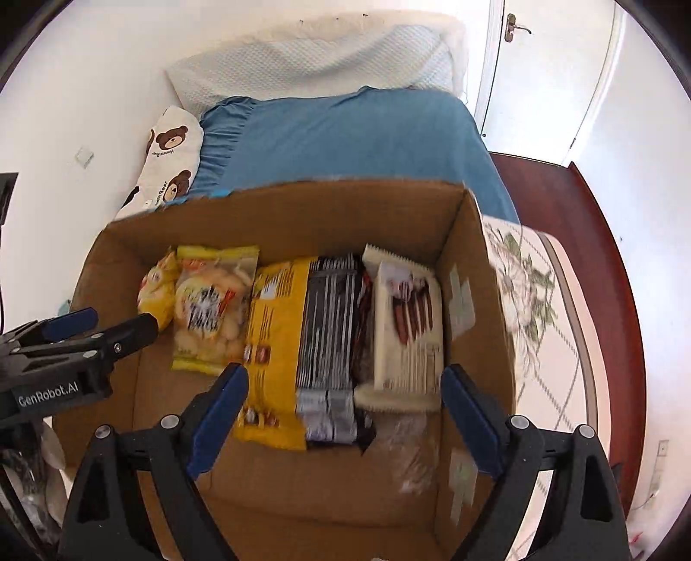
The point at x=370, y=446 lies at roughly twenty centimetres from the camera.
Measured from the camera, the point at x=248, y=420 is nineteen centimetres away.
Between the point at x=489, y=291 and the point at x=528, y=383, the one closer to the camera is the point at x=489, y=291.
